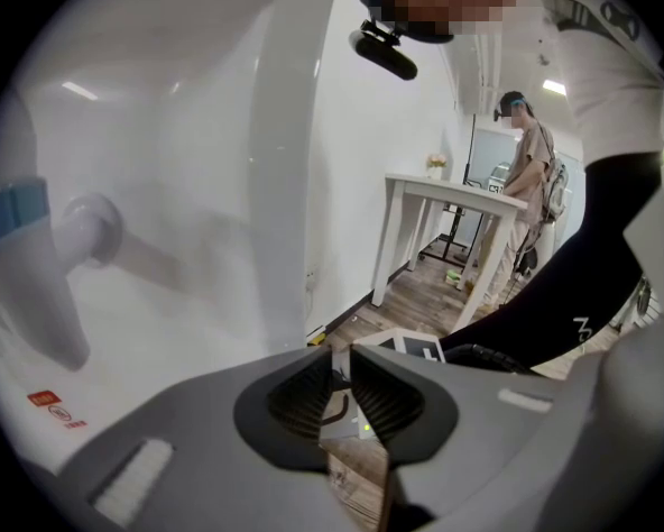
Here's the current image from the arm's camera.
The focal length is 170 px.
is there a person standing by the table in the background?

Yes, someone is standing next to it.

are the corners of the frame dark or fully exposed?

The corners are dark, with black vignetting around the image.

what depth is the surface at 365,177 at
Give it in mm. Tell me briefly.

Somewhere near 585 millimeters.

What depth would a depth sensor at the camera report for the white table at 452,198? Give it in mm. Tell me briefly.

Around 561 millimeters.

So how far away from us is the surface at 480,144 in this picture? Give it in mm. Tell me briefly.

Close to 2071 millimeters.

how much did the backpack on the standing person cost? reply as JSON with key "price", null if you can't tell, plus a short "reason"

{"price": null, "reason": "can't tell the price from a photo"}

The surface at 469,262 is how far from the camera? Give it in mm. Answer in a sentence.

It's 1100 millimeters away.

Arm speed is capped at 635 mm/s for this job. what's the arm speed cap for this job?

The arm speed cap is 635 mm/s.

